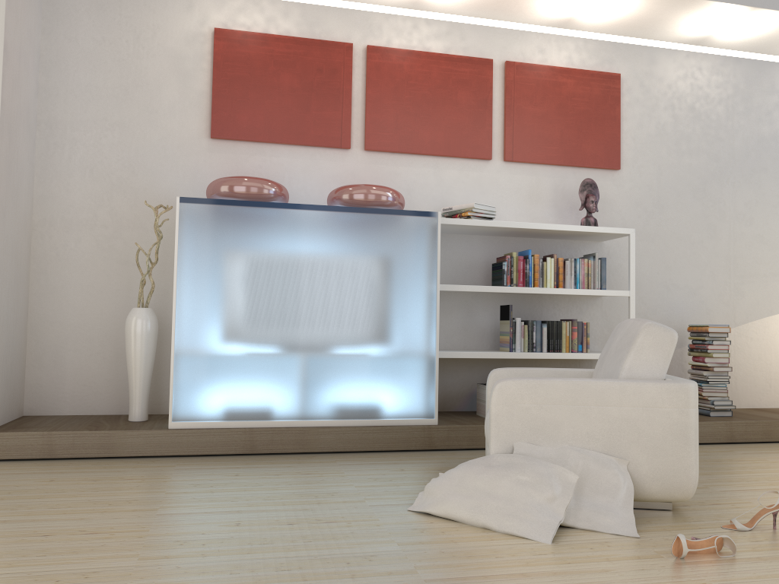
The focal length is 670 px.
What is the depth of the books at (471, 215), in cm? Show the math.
Edges: (442, 214), (495, 216)
Actual size ≈ 38.6 cm
Apparent size = sqrt((495 - 442)^2 + (216 - 214)^2) = 53 px
Depth = focal length * actual size / apparent size = 670 * 38.6 / 53 = 488.0 cm
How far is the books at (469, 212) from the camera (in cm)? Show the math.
Edges: (442, 211), (495, 213)
Actual size ≈ 39.2 cm
Apparent size = sqrt((495 - 442)^2 + (213 - 211)^2) = 53 px
Depth = focal length * actual size / apparent size = 670 * 39.2 / 53 = 495.5 cm
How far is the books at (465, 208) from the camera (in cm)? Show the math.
Edges: (442, 208), (495, 207)
Actual size ≈ 38.6 cm
Apparent size = sqrt((495 - 442)^2 + (208 - 207)^2) = 53 px
Depth = focal length * actual size / apparent size = 670 * 38.6 / 53 = 488.0 cm
